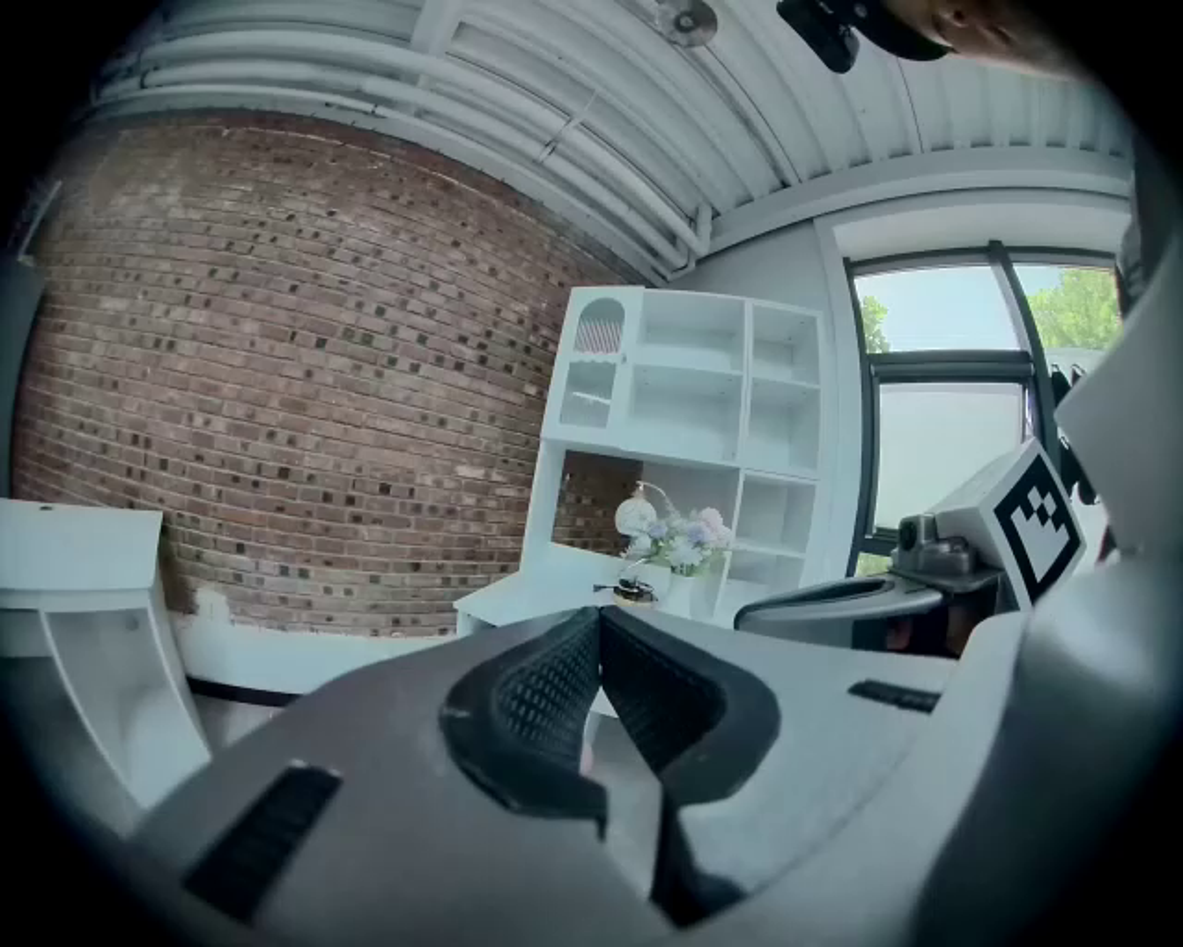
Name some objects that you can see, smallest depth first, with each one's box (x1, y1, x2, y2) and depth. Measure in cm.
- flower bouquet: [625, 483, 734, 577], 56.9 cm
- white cabinet: [516, 287, 832, 627], 112.2 cm

